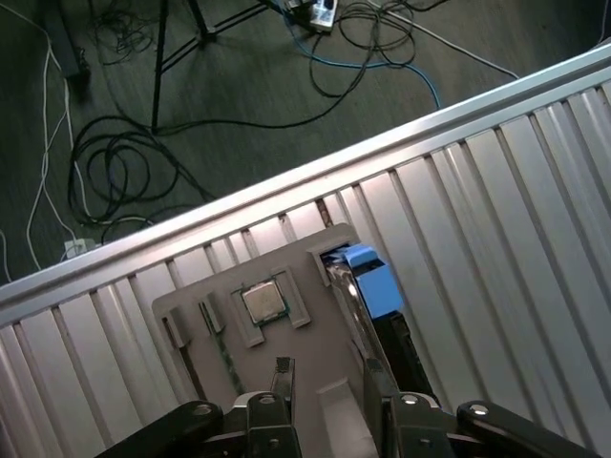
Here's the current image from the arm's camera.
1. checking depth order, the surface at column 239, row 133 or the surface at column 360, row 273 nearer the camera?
the surface at column 360, row 273
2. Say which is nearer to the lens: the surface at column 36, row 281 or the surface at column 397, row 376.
the surface at column 397, row 376
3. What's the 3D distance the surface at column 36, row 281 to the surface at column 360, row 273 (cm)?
33 centimetres
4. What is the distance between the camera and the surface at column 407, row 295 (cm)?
38 centimetres
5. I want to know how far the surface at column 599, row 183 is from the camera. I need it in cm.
39 centimetres
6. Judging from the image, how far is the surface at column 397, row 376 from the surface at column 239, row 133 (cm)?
110 centimetres
